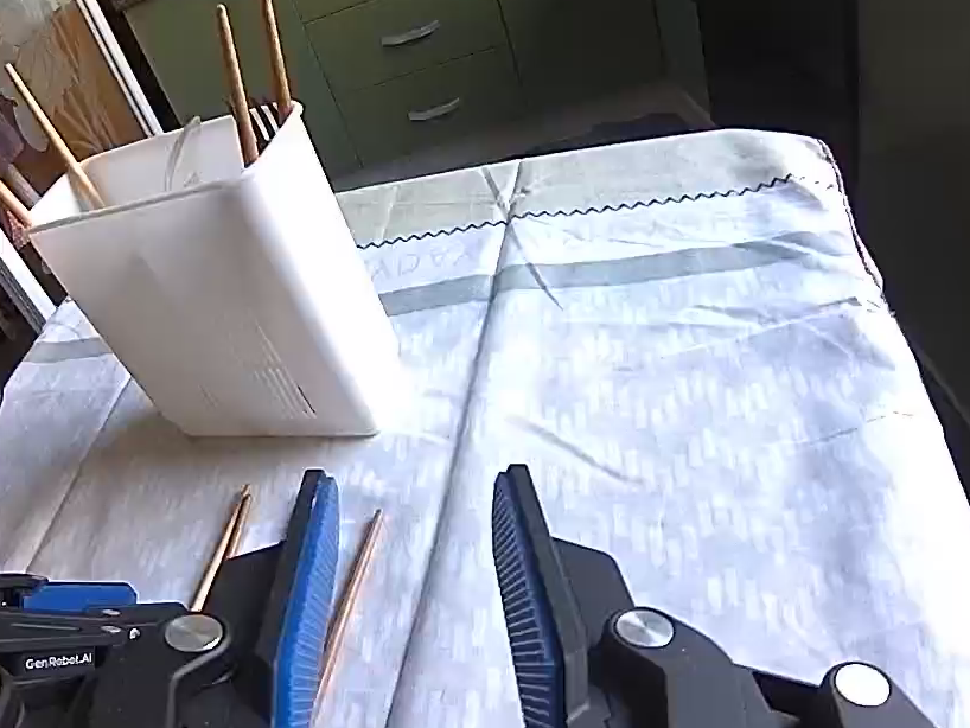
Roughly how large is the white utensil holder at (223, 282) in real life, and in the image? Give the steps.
Actual span ≈ 16.3 cm
Opposite edges: (150, 138), (276, 435)
Span in pixels = √((276 - 150)² + (435 - 138)²) = 323 px
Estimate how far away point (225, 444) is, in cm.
39.1
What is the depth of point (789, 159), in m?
0.411
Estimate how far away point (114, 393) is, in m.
0.463
